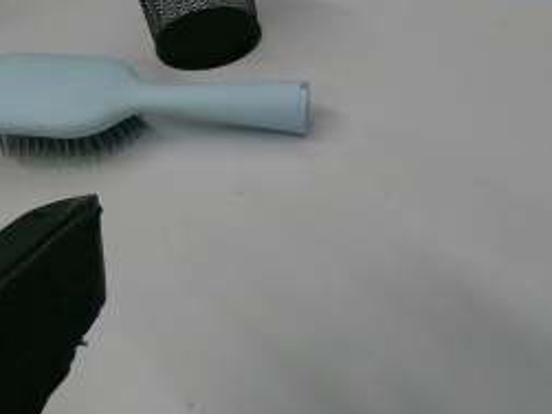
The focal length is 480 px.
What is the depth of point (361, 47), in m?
0.337
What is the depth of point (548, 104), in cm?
27.3
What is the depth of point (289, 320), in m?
0.206
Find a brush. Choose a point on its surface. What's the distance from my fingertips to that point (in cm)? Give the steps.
Where the fingertips would meet: pixel (324, 210), depth ≈ 11.2 cm
Brush: pixel (36, 104), depth ≈ 26.8 cm
Ahead = object depth - fingertip depth = 26.8 - 11.2 = 15.6 cm
Right of the fingertips ≈ -15.0 cm
Down from the fingertips ≈ -4.8 cm
Distance = √(ahead² + right² + down²) = √(15.6² + (-15.0)² + (-4.8)²) = 22.2 cm
